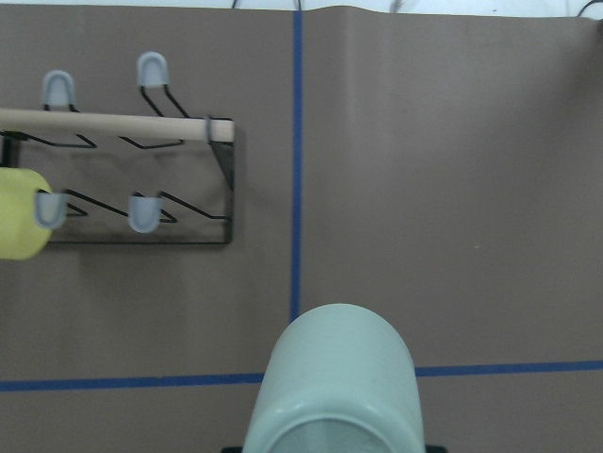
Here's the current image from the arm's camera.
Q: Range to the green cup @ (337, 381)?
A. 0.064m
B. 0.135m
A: B
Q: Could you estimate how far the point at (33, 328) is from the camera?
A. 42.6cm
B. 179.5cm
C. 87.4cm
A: A
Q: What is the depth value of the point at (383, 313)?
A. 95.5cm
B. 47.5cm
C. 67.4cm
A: B
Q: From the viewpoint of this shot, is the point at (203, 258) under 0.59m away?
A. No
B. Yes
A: B
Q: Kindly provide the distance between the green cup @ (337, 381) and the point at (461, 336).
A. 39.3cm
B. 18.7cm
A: A
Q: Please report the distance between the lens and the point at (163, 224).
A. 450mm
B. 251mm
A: A
